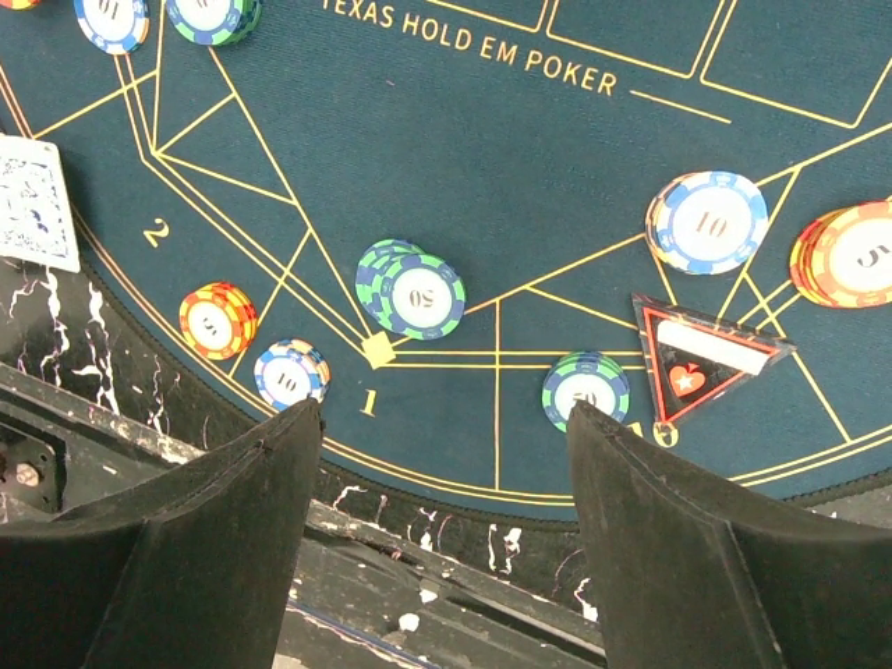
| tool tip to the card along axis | 160 millimetres. |
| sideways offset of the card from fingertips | 221 millimetres to the left. |
